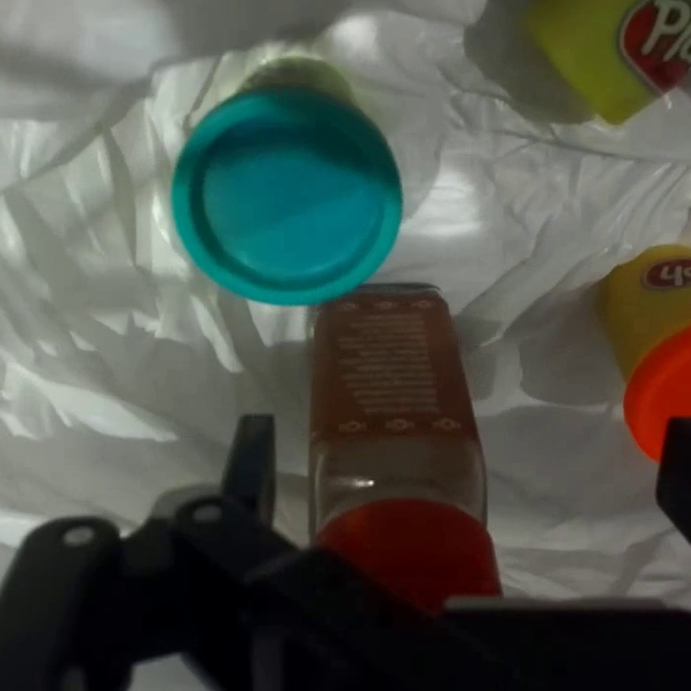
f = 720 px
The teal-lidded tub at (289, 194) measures 5 cm across.
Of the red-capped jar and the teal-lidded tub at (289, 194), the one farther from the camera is the red-capped jar.
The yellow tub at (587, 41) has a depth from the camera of 15 cm.
